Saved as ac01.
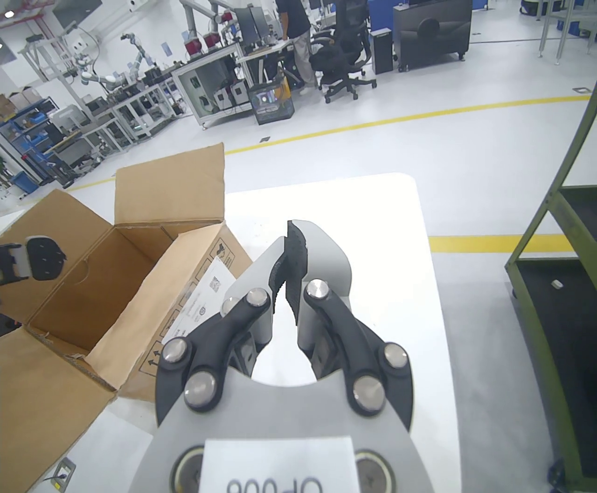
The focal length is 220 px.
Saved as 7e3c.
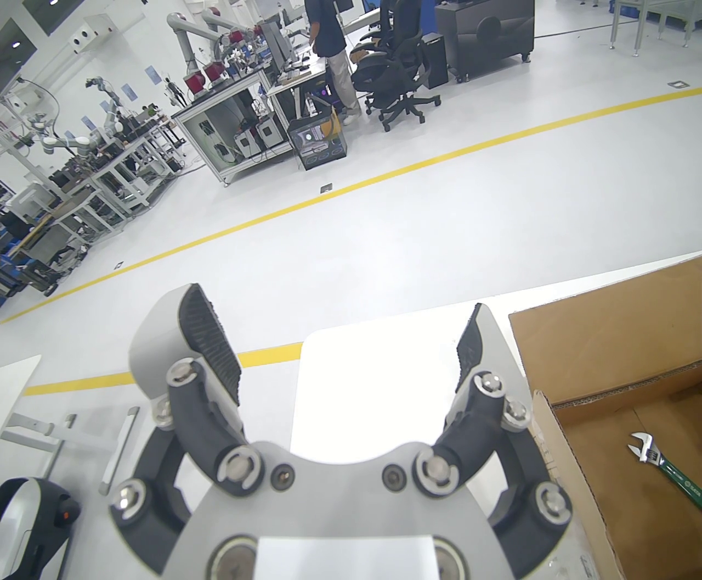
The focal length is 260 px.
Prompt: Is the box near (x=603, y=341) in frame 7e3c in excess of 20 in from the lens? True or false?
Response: False

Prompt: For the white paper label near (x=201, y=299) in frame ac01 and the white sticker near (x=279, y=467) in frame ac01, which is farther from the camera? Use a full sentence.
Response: Measured from the camera, the farther of the white paper label near (x=201, y=299) in frame ac01 and the white sticker near (x=279, y=467) in frame ac01 is the white paper label.

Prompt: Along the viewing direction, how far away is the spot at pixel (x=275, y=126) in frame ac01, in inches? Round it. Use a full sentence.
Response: The image puts the spot at pixel (x=275, y=126) in frame ac01 at a depth of 109 in.

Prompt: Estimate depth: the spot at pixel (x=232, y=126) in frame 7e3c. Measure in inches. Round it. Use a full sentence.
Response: As far as I can tell, the spot at pixel (x=232, y=126) in frame 7e3c is 119 in from the camera.

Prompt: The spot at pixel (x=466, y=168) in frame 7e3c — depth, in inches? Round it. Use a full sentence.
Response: The distance from the camera to the spot at pixel (x=466, y=168) in frame 7e3c is 74 in.

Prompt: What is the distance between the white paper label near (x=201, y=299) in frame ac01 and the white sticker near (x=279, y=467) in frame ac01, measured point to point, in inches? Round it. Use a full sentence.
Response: The real-world distance between the white paper label near (x=201, y=299) in frame ac01 and the white sticker near (x=279, y=467) in frame ac01 is approximately 11 in.

